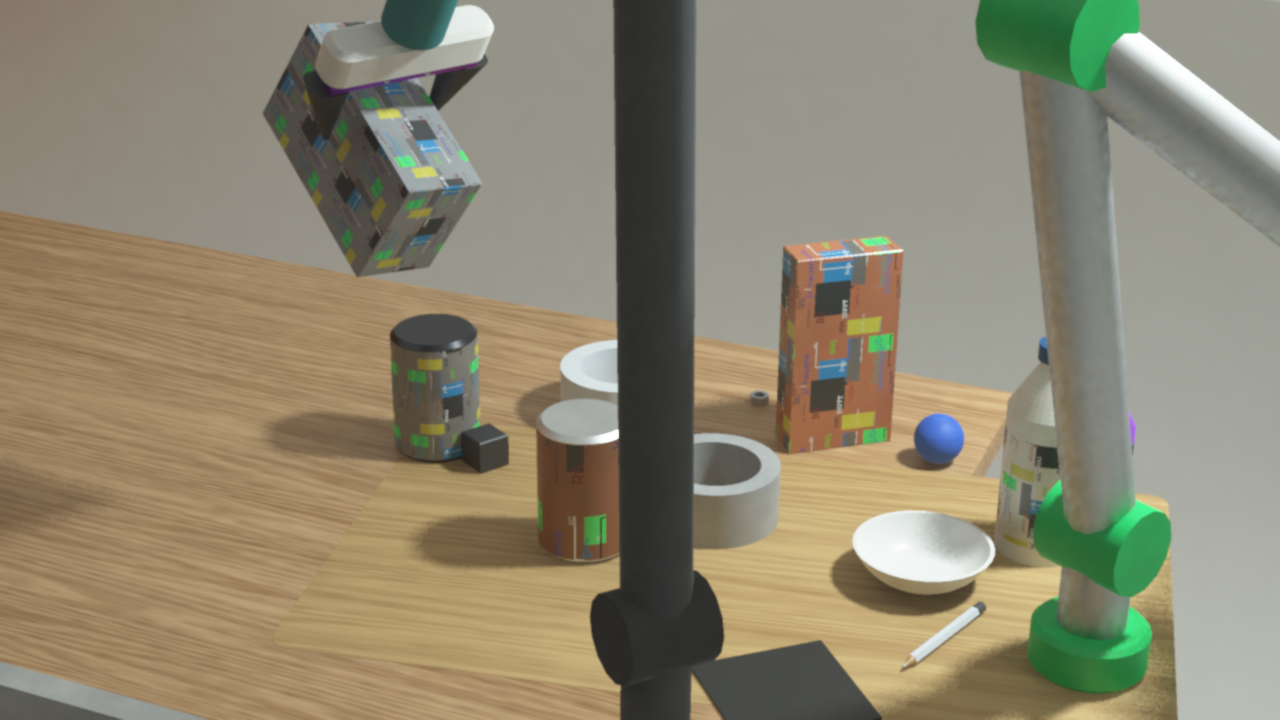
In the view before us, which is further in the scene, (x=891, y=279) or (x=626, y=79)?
(x=891, y=279)

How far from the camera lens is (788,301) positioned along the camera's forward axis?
1677mm

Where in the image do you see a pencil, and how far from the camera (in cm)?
[945,634], 144.8 cm

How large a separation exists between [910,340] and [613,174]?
3.296 ft

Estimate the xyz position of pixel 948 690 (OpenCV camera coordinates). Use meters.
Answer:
(0.215, 0.231, 1.396)

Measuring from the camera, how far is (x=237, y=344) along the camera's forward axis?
1.917 meters

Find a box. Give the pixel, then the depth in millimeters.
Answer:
(374, 165), 1451 millimeters

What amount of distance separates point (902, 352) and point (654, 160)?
7.898 feet

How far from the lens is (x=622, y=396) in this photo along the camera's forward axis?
1.143m

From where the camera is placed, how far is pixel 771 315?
358.1 centimetres

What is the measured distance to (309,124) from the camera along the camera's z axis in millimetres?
1504

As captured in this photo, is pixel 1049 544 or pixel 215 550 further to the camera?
pixel 215 550

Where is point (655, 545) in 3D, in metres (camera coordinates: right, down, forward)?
(0.009, 0.108, 1.169)

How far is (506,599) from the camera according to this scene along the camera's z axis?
150.0cm

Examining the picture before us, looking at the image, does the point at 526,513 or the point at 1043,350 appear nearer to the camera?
the point at 1043,350

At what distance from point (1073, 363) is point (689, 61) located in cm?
36.4

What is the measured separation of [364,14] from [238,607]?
4.118 metres

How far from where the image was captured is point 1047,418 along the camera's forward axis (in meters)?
1.501

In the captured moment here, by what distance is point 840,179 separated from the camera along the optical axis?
4.244m
